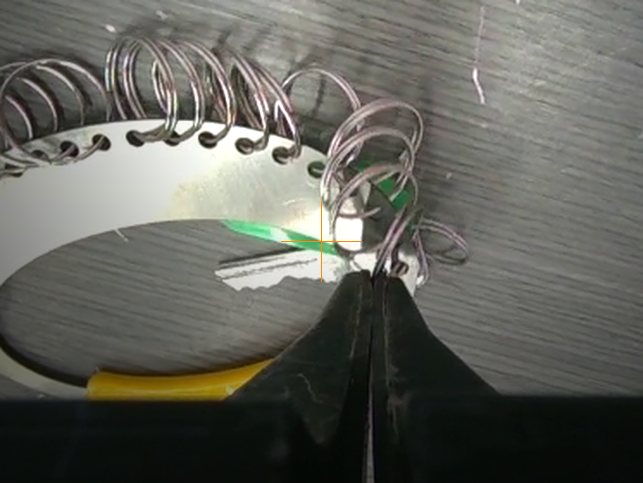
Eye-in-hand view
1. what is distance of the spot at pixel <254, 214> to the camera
It's about 16.0 cm away.
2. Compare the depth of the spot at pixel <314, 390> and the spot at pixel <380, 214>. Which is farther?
That's the spot at pixel <380, 214>.
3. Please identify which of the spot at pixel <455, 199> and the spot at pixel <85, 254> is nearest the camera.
The spot at pixel <455, 199>, I think.
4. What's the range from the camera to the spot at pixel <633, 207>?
The depth is 14.8 cm.
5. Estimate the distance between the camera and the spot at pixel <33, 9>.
I'd estimate 14.2 cm.
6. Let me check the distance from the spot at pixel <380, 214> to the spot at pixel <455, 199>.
Straight line: 1.8 cm.
